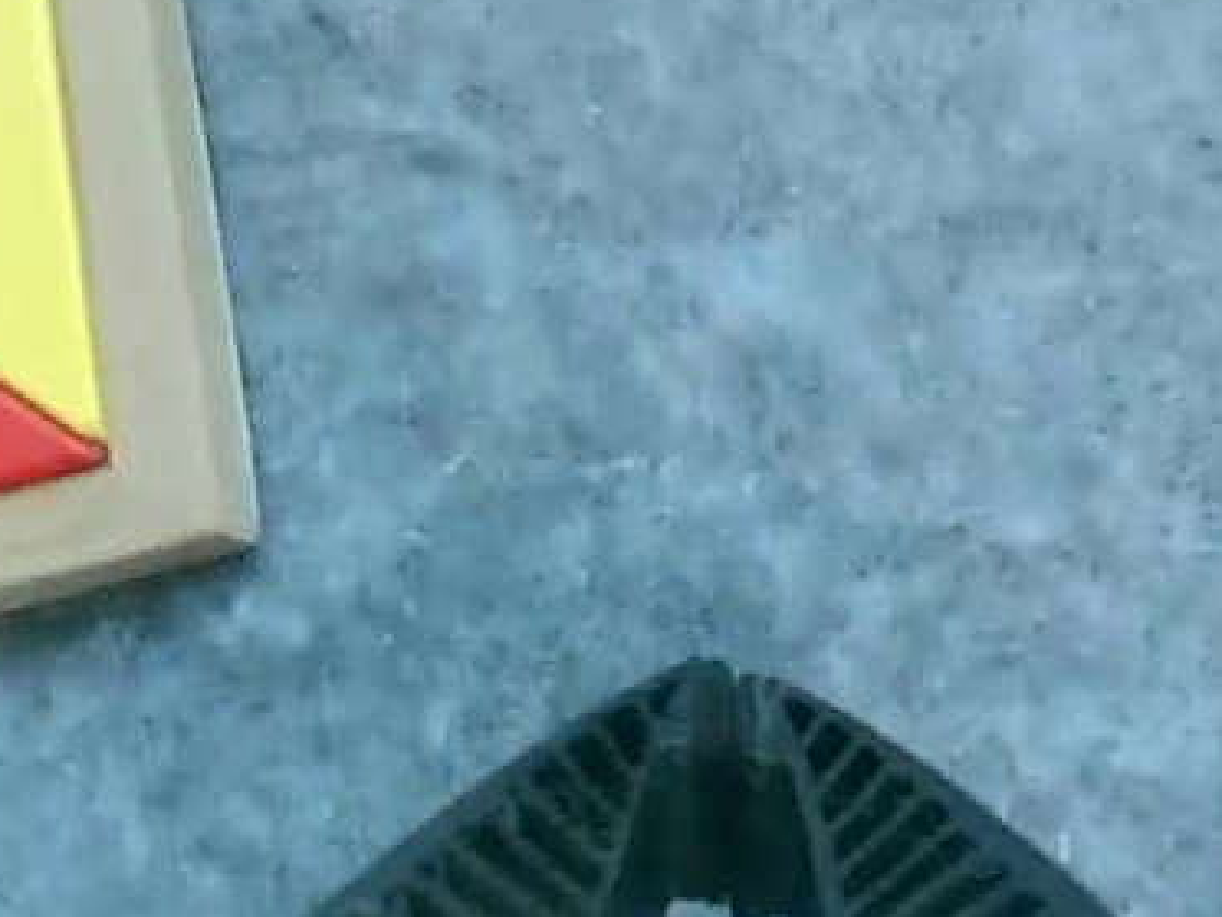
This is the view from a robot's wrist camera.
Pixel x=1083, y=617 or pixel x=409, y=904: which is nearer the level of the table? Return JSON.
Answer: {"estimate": "pixel x=1083, y=617"}
